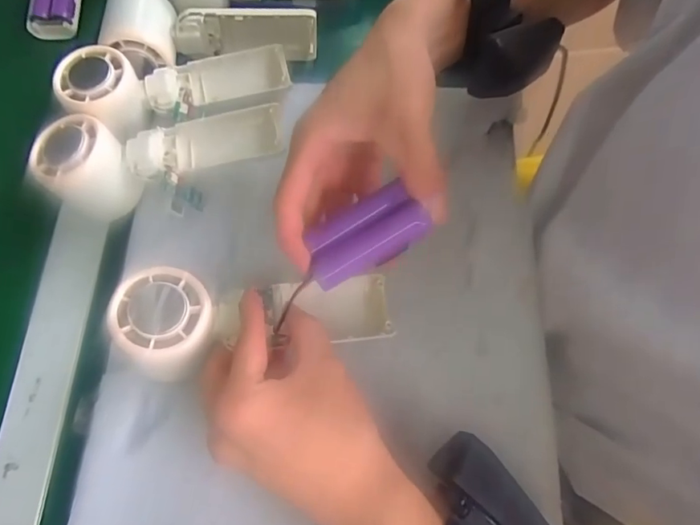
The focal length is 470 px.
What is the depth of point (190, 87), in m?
0.334
